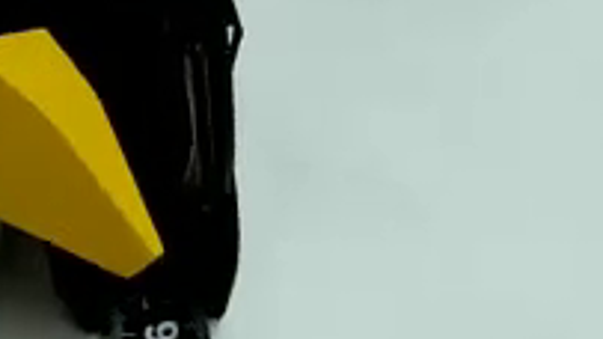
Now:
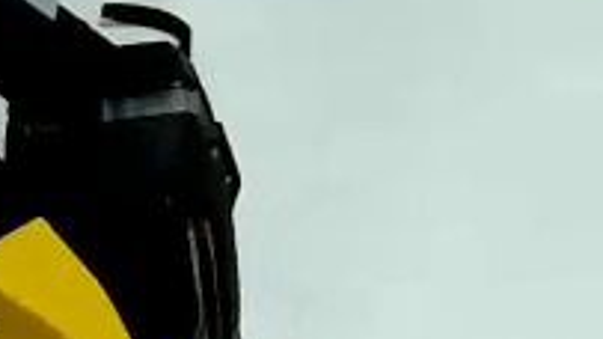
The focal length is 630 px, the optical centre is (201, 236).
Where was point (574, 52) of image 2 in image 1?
out of view
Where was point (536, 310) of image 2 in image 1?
[536, 212]
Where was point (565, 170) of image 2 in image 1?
[576, 90]
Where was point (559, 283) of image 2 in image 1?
[562, 191]
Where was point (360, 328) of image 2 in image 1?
[359, 210]
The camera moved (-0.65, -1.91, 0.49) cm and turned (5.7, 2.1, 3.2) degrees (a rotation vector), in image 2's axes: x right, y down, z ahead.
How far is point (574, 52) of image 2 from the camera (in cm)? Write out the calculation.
Same point in image 1: out of view, so can't triangulate
Depth: about 29.6 cm
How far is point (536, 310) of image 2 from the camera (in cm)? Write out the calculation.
Same point in image 1: (536, 212)
Lens distortion: too large to triangulate
Depth: about 18.2 cm
